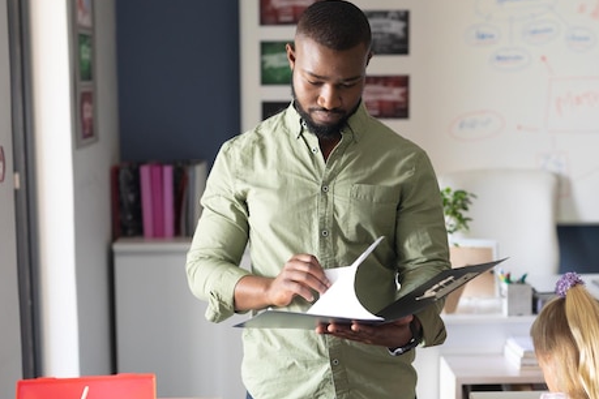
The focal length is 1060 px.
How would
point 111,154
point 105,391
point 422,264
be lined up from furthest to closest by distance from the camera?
point 111,154 → point 105,391 → point 422,264

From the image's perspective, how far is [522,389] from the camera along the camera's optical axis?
3.25 metres

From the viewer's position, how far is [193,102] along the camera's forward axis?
469 centimetres

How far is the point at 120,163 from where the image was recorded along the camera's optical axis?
452 centimetres

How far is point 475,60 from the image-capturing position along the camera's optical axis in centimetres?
455

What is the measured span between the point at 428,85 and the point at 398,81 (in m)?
0.13

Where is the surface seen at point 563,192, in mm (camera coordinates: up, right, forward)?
(31, 1147, 4616)

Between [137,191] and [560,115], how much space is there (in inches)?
72.1

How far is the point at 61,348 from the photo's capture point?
142 inches

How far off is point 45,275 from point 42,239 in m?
0.12

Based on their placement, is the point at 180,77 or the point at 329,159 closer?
the point at 329,159

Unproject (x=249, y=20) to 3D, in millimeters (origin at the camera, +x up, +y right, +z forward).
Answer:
(756, -209, 4500)

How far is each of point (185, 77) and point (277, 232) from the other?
112 inches

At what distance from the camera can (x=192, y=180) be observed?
14.2 feet

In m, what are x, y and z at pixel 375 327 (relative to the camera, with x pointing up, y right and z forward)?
(-0.22, 0.13, 1.78)

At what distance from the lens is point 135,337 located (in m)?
4.22

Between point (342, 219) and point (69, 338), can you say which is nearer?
point (342, 219)

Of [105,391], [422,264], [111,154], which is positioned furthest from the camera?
[111,154]

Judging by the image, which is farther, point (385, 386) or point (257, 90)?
point (257, 90)

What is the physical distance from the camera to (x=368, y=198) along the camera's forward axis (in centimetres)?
193

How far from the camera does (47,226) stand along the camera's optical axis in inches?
141

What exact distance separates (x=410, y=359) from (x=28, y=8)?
211 centimetres

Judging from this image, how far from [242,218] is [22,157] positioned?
173 centimetres
